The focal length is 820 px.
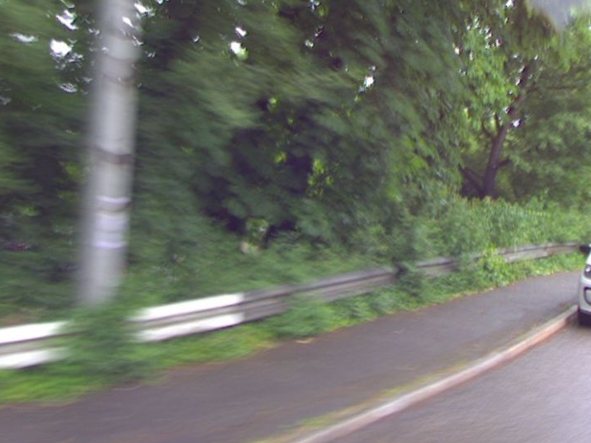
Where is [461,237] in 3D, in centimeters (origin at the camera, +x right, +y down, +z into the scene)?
(272, 25, 1386)

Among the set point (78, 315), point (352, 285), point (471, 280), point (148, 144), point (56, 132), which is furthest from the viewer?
point (471, 280)

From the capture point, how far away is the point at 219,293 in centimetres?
857

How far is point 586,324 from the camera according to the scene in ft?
37.6

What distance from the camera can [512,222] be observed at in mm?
16098

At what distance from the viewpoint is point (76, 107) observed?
7994mm

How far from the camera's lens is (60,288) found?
25.7 feet

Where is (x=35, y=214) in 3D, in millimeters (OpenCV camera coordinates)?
(-3163, -81, 9684)

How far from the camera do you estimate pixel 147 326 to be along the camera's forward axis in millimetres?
7059

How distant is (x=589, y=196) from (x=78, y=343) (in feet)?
70.4

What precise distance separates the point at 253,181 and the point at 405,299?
13.1 ft

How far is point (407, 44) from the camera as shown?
12705 millimetres

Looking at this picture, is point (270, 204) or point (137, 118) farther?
point (270, 204)

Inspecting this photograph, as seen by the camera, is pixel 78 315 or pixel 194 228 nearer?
pixel 78 315

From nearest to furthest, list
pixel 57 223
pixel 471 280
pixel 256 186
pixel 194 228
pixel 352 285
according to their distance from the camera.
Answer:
1. pixel 57 223
2. pixel 352 285
3. pixel 194 228
4. pixel 256 186
5. pixel 471 280

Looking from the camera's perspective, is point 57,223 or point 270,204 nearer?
point 57,223

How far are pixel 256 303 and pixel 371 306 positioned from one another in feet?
7.26

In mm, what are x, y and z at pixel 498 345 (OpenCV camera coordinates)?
(2184, 1293, 9152)

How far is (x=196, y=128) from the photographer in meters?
9.70

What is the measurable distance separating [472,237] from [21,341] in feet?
29.4

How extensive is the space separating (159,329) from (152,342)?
0.82ft

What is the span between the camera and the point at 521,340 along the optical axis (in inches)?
374

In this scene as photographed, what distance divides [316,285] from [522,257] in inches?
323
